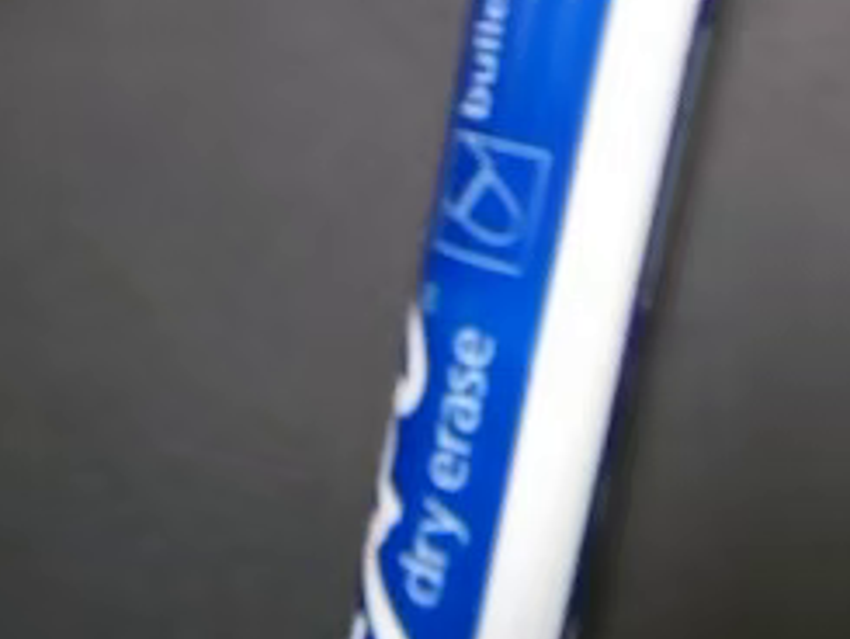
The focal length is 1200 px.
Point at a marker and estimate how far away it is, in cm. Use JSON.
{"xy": [549, 279], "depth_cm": 8.0}
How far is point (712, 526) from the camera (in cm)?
9.5
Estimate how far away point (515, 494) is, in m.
0.082
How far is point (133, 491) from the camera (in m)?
0.105
